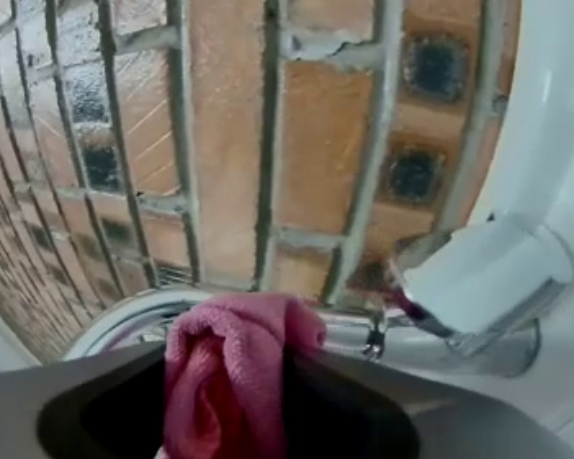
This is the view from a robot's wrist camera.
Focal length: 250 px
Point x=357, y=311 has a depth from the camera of 0.132 meters.
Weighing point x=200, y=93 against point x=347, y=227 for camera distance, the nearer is point x=200, y=93.
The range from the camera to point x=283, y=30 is 0.116 meters.
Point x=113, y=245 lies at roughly 0.228 meters from the camera.
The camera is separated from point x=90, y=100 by 0.143 meters.
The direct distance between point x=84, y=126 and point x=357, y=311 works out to 0.248 meters.
